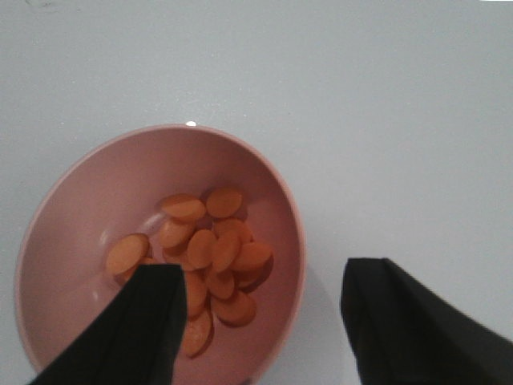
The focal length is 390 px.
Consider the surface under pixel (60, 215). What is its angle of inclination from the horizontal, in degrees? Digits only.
61

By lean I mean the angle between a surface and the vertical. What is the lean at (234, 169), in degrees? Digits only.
24

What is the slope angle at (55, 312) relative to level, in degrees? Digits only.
70

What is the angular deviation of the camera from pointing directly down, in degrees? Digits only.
22

